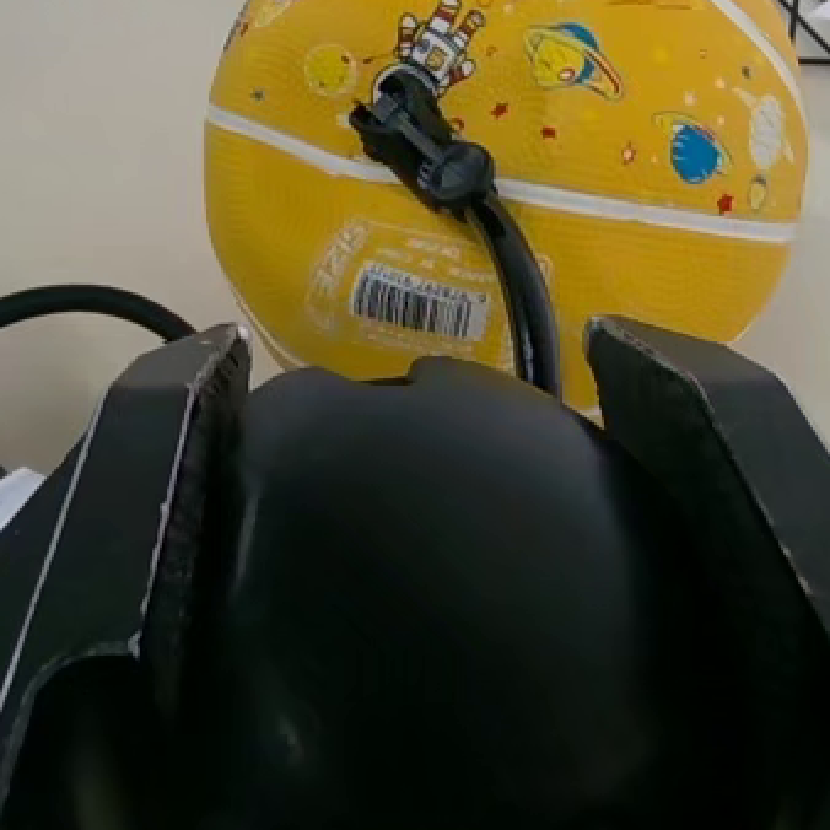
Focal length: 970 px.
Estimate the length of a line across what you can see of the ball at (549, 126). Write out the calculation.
True span ≈ 13.8 cm
Edges: (215, 80), (806, 163)
Span in the image = √((806 - 215)² + (163 - 80)²) = 597 px
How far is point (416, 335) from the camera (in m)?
0.213
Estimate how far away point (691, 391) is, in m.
0.073
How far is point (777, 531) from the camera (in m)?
0.061
